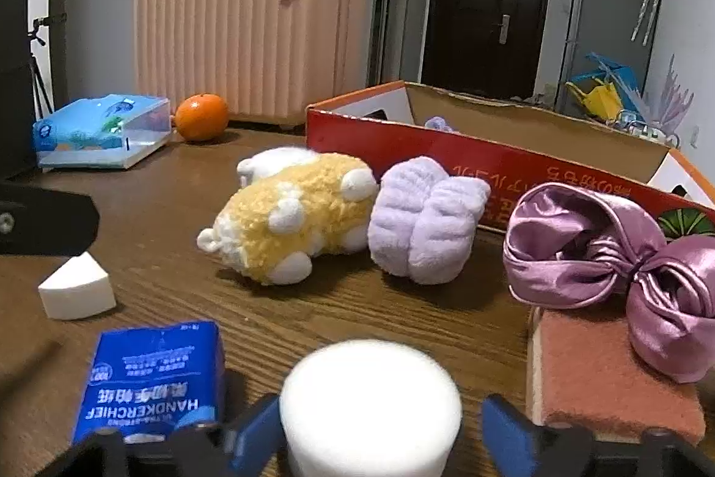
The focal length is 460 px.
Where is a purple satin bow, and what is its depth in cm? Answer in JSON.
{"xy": [629, 261], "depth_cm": 18.5}
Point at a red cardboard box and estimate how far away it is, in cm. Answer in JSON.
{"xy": [507, 160], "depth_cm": 29.2}
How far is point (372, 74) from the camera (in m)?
3.465
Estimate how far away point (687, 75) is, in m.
1.575
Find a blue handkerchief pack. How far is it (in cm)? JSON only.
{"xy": [155, 380], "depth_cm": 14.9}
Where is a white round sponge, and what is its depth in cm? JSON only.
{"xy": [371, 426], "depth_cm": 11.4}
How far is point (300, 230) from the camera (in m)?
0.236
